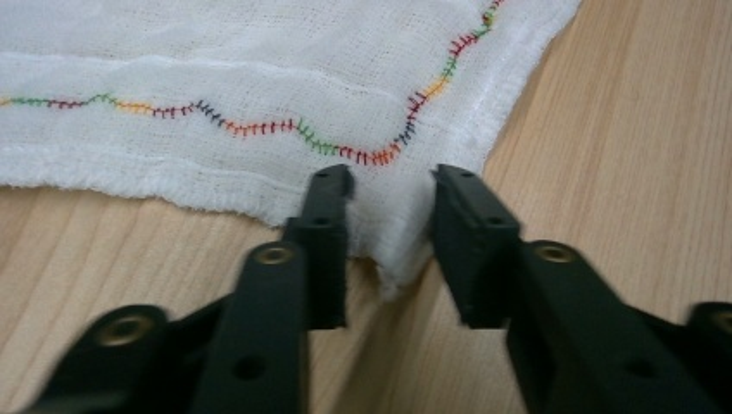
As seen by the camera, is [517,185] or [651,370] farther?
[517,185]

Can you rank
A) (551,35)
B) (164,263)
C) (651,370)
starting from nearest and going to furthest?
(651,370)
(164,263)
(551,35)

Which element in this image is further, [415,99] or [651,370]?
[415,99]

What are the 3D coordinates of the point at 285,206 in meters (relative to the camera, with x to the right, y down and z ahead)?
(-0.022, 0.000, 0.101)

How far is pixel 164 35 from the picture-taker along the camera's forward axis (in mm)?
122

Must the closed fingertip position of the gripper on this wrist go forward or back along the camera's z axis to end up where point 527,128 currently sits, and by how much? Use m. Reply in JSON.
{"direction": "forward", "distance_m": 0.022}

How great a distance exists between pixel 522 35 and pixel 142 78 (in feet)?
0.441

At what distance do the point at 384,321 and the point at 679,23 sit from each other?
169 millimetres

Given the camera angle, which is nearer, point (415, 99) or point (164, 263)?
point (164, 263)

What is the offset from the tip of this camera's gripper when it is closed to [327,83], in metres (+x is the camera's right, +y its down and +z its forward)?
(-0.017, -0.034, 0.009)

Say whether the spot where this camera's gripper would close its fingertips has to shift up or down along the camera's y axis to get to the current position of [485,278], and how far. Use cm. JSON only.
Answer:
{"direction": "down", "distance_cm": 1.9}

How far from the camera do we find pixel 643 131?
0.434 ft

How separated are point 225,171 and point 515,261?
0.077 metres

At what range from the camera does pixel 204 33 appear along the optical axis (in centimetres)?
12.4

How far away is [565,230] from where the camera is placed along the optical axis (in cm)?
11.7

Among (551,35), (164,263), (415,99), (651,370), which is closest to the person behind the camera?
(651,370)

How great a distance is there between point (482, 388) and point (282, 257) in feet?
0.222

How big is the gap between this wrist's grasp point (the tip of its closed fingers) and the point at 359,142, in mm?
16

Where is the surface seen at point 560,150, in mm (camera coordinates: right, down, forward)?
(66, -19, 127)

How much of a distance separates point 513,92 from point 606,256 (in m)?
0.063

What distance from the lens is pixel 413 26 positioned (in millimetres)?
130

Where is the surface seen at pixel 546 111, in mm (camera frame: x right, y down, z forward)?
(64, -34, 133)

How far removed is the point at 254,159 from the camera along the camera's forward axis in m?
0.105

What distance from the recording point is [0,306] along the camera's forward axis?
10.0cm

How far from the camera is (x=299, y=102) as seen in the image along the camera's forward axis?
11.2 centimetres

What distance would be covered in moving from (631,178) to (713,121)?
1.74 inches

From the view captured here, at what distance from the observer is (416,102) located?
118mm
